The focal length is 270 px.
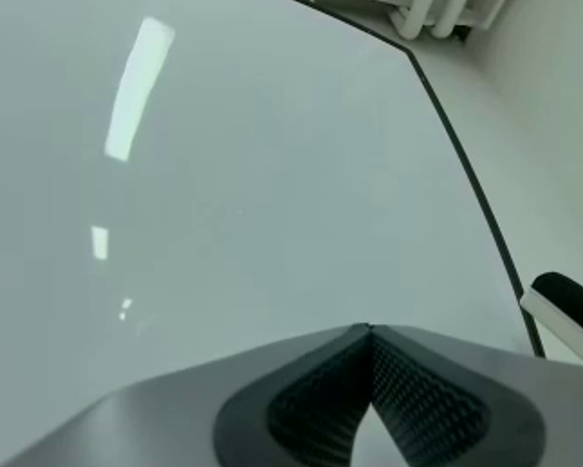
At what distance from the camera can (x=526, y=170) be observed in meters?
0.788

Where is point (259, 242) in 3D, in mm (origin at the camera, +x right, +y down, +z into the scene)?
(-23, 6, 194)

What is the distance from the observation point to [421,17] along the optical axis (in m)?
0.947

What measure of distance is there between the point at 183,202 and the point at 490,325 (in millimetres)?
285

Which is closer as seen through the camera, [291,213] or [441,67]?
[291,213]

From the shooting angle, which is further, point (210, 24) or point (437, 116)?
point (437, 116)

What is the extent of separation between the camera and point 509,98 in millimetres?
951

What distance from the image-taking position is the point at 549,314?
14.8 cm

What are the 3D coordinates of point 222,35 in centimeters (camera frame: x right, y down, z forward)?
(-8.8, -21.4, 26.4)

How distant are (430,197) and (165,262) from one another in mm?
249

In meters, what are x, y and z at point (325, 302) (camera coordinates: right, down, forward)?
(0.023, 0.048, 0.191)

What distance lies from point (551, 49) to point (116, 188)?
151.1 cm

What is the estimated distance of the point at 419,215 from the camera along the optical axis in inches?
9.77

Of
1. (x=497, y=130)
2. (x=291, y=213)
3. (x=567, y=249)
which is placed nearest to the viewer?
(x=291, y=213)

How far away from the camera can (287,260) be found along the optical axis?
19.6 centimetres

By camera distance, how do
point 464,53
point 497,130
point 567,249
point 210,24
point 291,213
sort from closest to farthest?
point 291,213
point 210,24
point 567,249
point 497,130
point 464,53

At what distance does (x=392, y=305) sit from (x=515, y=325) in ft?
0.510

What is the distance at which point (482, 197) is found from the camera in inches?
11.26

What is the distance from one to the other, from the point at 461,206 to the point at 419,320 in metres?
0.154

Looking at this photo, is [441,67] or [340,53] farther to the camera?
[441,67]

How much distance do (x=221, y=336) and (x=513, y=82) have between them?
5.075ft

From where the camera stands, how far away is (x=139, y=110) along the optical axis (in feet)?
0.659

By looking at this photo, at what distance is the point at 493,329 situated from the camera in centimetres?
21.3
